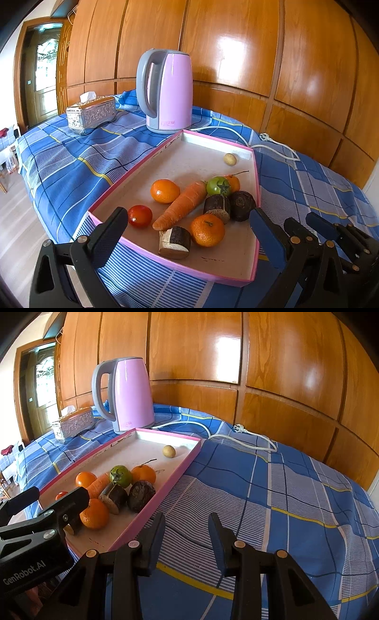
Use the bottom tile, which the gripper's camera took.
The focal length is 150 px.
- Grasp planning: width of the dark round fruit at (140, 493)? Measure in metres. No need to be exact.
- 0.04 metres
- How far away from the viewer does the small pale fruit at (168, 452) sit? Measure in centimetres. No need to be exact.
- 28 centimetres
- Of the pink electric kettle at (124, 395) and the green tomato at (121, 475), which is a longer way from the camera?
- The pink electric kettle
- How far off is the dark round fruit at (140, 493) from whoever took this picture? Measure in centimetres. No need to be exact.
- 17 centimetres
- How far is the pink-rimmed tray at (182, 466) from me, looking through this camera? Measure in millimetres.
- 235 millimetres
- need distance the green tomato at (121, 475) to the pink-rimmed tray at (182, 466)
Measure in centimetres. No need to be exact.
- 10 centimetres
